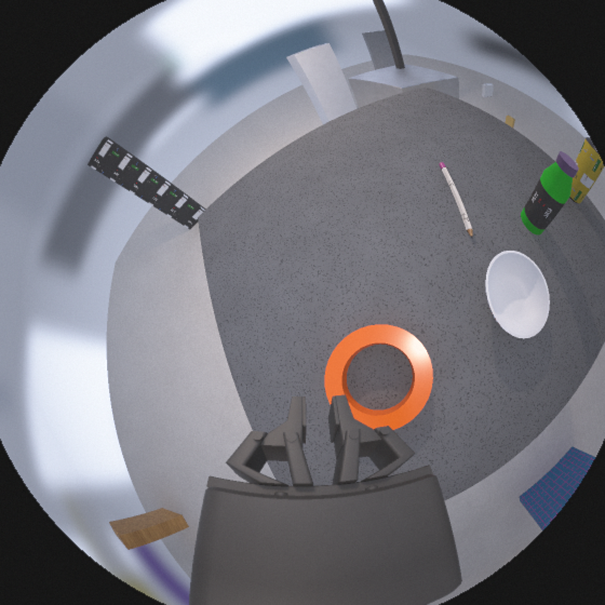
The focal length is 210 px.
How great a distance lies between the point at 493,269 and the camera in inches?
6.36

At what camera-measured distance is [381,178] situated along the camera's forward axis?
272 millimetres

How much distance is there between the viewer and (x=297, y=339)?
0.860ft

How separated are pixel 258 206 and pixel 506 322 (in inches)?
17.16

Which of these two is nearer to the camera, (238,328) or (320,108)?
(238,328)

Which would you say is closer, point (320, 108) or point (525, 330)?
point (525, 330)

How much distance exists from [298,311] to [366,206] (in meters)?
0.182

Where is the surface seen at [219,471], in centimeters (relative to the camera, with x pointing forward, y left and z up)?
(108.3, 61.4, -125.7)

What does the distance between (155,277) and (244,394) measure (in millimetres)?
2606

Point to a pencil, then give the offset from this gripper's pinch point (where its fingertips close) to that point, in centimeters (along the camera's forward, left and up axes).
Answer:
(457, 199), offset (9.8, -20.7, 20.3)

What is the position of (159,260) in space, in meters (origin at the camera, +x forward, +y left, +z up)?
(2.189, 1.852, 0.538)

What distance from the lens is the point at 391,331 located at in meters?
0.195

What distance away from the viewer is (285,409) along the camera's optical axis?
0.242 meters

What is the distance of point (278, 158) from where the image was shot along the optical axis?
398mm

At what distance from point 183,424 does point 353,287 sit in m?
1.857

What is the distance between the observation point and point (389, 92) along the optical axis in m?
0.667

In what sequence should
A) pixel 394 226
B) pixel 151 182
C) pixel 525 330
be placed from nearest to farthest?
1. pixel 525 330
2. pixel 394 226
3. pixel 151 182

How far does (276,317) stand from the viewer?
0.284 m

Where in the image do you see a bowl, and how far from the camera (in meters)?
(516, 294), 0.151 meters
